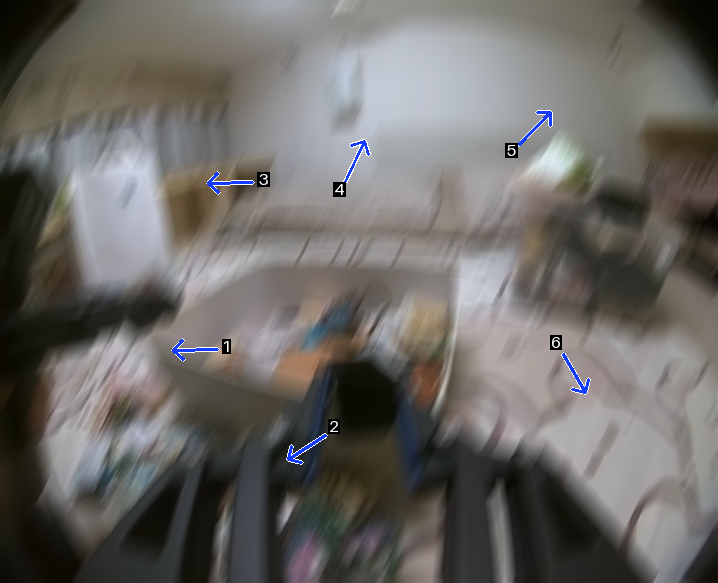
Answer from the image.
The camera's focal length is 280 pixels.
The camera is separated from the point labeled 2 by 2.7 inches.
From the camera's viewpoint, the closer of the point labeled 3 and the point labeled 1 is the point labeled 1.
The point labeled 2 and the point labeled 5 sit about 57.0 inches from each other.
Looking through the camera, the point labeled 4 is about 44.1 inches away.
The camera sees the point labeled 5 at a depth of 30.6 inches.
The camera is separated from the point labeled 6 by 9.9 inches.
